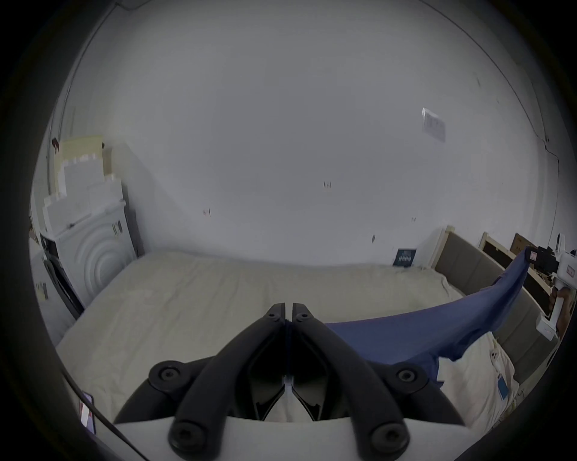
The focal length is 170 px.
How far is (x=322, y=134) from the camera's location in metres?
0.73

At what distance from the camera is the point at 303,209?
88.3cm

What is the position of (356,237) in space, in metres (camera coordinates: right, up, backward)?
(0.394, -0.040, -0.945)

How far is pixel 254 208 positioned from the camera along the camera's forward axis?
88.1 cm

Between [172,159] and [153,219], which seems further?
[153,219]

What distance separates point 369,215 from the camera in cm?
89.2

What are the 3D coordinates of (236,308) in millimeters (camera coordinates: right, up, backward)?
(-208, -309, -607)

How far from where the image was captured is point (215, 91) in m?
0.63

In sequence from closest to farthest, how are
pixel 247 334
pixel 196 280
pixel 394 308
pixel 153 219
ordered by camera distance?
pixel 247 334 → pixel 394 308 → pixel 196 280 → pixel 153 219

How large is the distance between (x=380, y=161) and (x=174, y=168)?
1140 mm

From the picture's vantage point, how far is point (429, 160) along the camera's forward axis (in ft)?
2.44

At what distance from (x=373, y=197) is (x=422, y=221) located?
1.436 ft

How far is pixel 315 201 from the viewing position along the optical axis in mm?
866

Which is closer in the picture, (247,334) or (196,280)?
(247,334)

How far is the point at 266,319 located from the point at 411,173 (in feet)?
3.54

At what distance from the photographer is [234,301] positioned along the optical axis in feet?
2.12

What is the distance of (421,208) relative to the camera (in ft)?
2.84

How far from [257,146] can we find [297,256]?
2.110 ft

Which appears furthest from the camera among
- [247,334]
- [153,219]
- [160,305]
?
[153,219]

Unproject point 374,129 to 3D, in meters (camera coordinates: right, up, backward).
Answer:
(0.440, 0.526, -0.705)

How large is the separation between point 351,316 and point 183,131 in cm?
122.6

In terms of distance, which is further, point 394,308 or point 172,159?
point 172,159

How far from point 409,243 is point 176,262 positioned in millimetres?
1458
